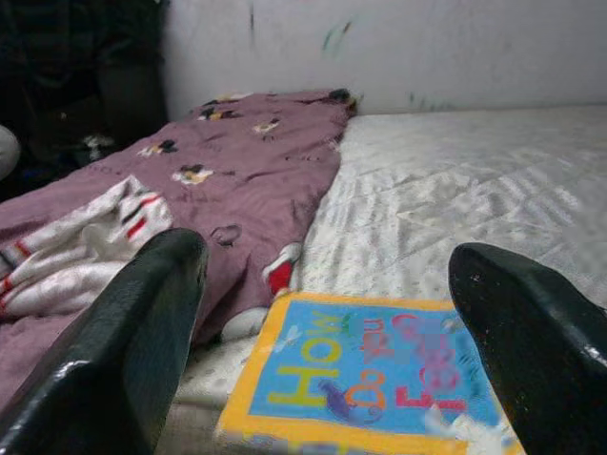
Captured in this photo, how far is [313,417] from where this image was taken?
0.818 ft

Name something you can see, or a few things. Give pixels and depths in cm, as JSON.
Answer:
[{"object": "book", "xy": [365, 374], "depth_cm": 28.0}]

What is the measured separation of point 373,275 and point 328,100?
3.416 ft

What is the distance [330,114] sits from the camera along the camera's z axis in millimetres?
1230

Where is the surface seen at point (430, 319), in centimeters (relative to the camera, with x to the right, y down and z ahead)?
(10.9, 7.9, 33.5)

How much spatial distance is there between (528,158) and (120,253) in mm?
772

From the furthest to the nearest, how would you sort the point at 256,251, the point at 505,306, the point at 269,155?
the point at 269,155, the point at 256,251, the point at 505,306

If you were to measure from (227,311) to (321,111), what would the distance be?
3.384 ft

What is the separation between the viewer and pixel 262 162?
32.29 inches

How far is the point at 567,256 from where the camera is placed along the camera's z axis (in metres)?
0.44

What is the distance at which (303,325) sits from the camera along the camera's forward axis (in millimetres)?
339

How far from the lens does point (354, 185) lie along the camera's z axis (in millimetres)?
712

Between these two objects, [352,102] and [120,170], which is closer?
[120,170]

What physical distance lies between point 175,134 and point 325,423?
108.1 centimetres

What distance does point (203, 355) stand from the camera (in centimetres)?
33.2

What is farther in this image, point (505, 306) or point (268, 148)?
point (268, 148)

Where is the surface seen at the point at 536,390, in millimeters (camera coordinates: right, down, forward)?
(41, 28, 67)

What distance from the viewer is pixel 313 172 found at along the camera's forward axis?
2.432ft
